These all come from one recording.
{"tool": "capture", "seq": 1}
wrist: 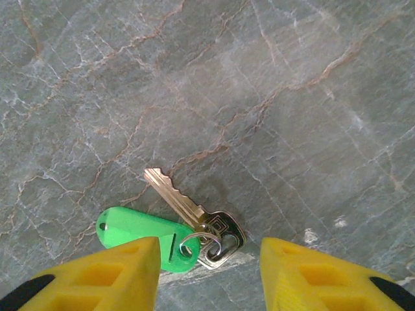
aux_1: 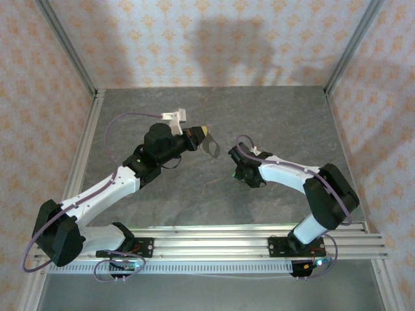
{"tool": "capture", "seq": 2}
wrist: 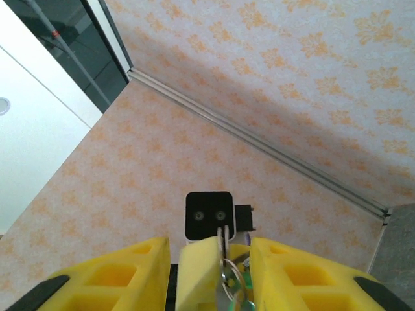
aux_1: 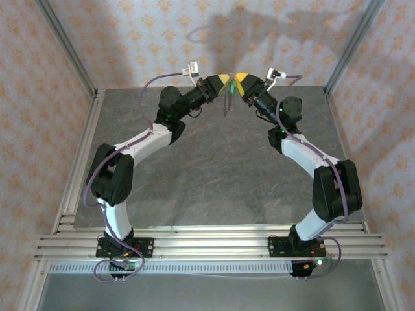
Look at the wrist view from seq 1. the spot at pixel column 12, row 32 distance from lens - 11.1 centimeters.
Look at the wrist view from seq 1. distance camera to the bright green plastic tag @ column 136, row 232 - 10.9 centimeters.
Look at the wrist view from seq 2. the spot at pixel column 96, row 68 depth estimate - 274.5 centimeters.
